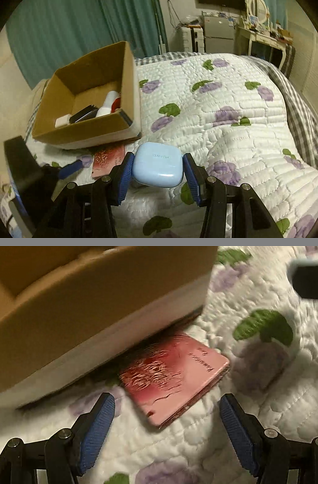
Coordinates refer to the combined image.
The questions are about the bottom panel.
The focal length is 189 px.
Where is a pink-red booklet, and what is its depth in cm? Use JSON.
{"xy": [173, 380], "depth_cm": 12.5}
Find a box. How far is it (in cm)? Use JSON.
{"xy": [75, 309], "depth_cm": 8.4}
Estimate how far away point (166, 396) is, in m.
0.121
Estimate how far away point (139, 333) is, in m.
0.132
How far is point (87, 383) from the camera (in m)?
0.144
